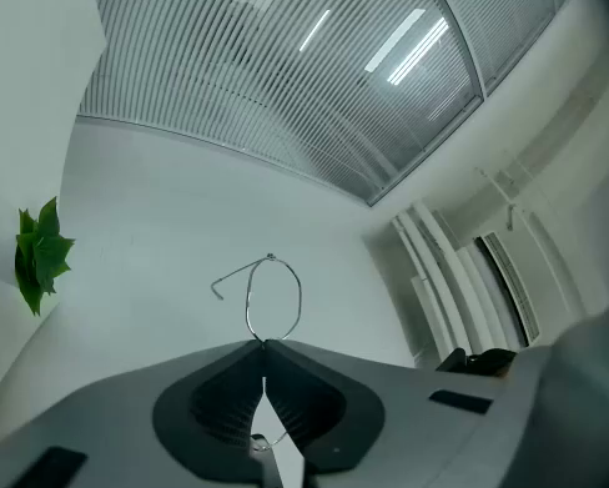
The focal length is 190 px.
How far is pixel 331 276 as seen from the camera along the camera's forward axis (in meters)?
1.076

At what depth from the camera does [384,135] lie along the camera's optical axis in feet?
2.907

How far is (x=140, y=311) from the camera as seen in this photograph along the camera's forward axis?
400 millimetres

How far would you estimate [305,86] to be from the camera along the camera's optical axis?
0.581m

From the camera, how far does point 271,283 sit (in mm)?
774

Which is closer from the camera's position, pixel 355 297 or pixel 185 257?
pixel 185 257

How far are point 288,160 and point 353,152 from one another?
1.146ft

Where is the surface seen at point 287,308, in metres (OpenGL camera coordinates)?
(-0.066, -0.272, -0.760)

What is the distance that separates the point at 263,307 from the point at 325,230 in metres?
0.773

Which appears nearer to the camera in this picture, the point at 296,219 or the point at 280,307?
the point at 280,307

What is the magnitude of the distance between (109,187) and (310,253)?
1009 millimetres

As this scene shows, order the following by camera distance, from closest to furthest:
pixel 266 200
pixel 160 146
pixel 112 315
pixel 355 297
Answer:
pixel 112 315 < pixel 160 146 < pixel 266 200 < pixel 355 297

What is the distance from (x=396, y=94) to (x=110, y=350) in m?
1.394

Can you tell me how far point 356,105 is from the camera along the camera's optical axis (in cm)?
70.6

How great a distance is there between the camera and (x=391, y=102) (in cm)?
73.5

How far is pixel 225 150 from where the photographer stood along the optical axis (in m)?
0.655

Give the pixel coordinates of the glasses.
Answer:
(273, 298)

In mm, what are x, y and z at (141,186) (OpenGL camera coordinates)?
(-659, 245, -582)
